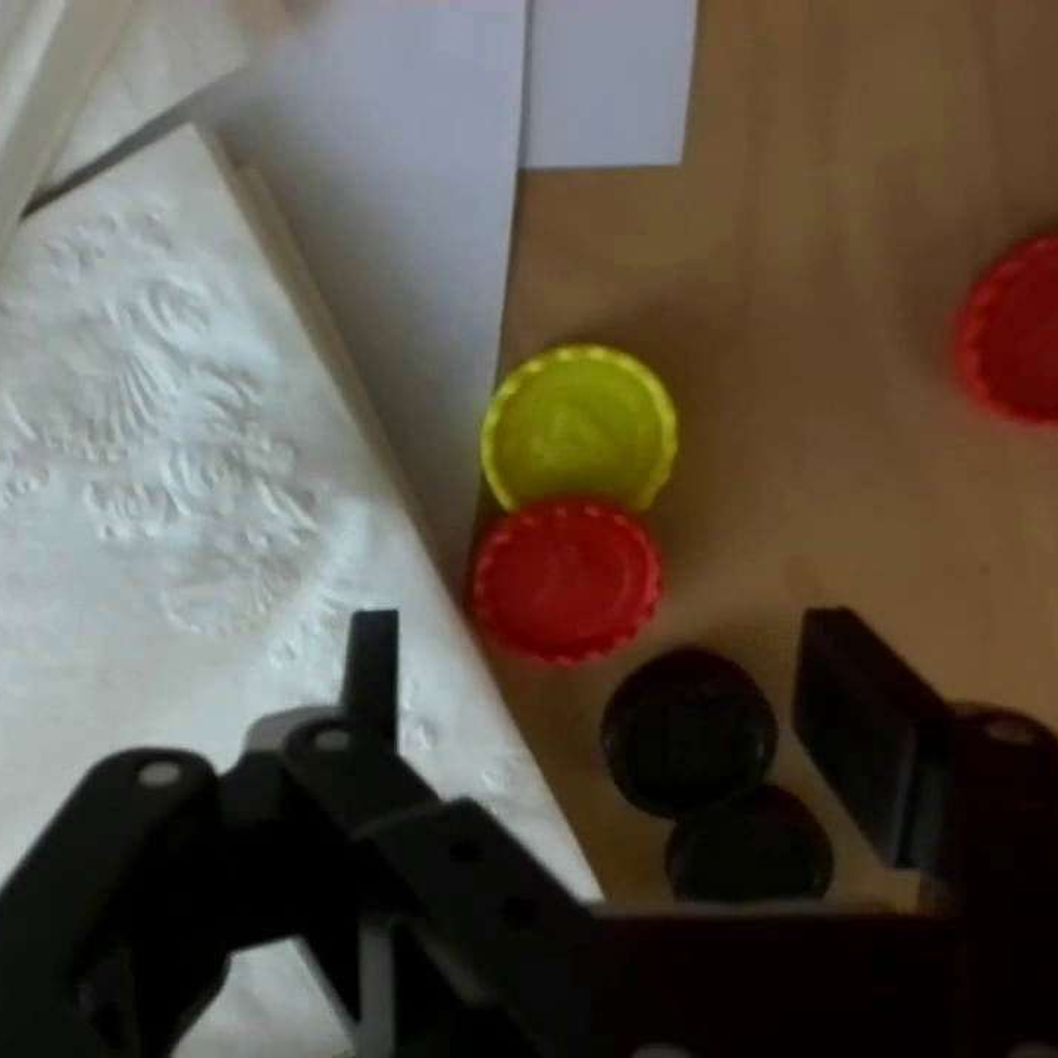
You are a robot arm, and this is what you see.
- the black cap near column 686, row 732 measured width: 1.2 in
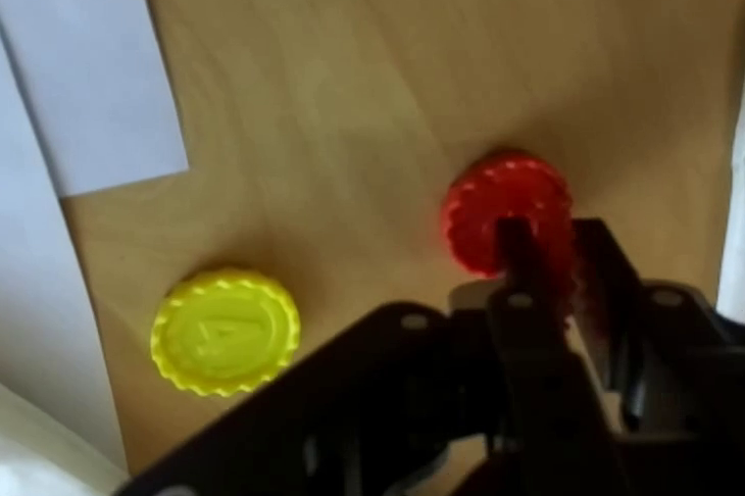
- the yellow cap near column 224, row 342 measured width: 1.2 in
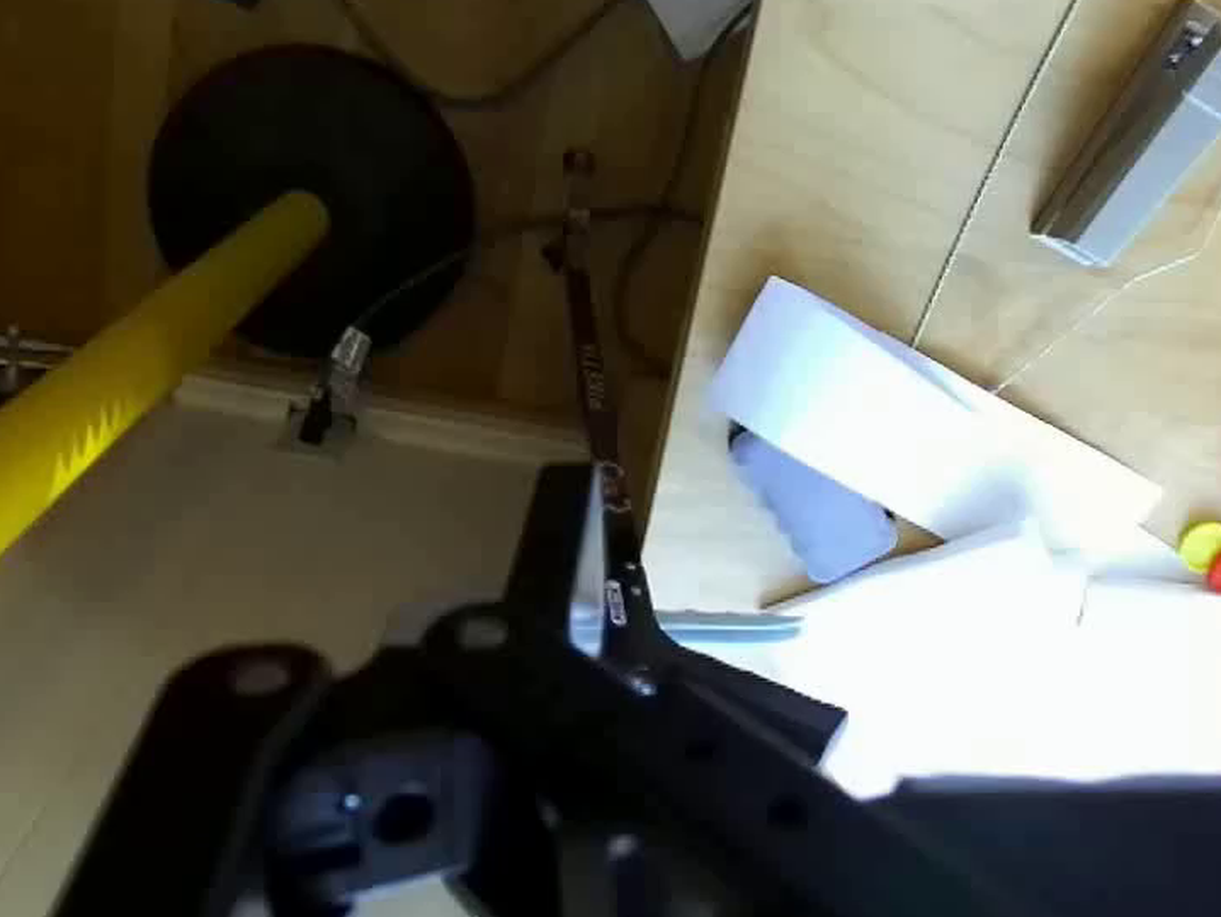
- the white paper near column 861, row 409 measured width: 3.3 in
